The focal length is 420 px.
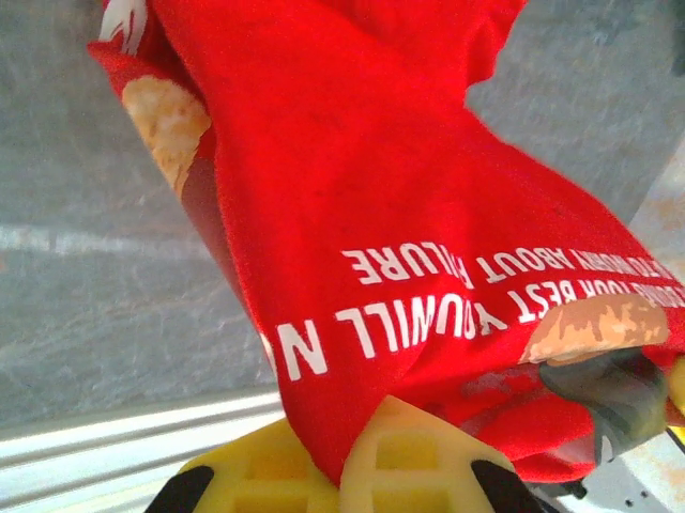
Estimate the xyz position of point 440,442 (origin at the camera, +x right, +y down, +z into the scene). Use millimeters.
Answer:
(17, 31, 69)

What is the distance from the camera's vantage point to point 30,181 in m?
0.167

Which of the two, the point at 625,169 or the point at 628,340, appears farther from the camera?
the point at 625,169

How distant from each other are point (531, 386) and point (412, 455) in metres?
0.065

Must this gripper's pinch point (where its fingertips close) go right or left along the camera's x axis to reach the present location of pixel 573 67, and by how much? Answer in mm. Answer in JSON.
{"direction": "right", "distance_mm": 202}

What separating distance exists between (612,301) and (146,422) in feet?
0.834

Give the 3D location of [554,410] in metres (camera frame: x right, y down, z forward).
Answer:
(0.061, 0.043, 0.116)

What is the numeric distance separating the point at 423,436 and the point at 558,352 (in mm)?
56

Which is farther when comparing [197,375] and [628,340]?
[197,375]

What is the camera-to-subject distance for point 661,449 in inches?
23.69

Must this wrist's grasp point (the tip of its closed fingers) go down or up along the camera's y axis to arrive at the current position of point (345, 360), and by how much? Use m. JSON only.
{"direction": "up", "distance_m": 0.018}

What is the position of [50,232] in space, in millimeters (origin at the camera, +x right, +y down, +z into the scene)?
(-123, -11, 179)

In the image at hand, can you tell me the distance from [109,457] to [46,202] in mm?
164

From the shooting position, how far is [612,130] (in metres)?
0.459

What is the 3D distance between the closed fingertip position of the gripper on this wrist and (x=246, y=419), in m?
0.241

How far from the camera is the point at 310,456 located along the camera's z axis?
0.224 feet

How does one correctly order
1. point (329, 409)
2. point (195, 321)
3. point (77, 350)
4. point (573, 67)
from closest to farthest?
1. point (329, 409)
2. point (77, 350)
3. point (195, 321)
4. point (573, 67)

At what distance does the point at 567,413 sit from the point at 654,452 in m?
0.677

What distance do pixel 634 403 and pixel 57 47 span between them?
0.765 feet

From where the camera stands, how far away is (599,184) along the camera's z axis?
0.502 metres

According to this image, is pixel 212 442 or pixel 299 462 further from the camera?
pixel 212 442

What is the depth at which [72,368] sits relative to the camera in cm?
21.2

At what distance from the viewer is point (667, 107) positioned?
1.701ft

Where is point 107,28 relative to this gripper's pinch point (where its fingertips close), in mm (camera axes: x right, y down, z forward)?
(-81, -115, 52)

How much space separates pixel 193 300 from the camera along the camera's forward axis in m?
0.237

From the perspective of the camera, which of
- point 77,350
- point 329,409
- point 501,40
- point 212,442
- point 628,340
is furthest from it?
point 212,442

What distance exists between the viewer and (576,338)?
0.354 ft
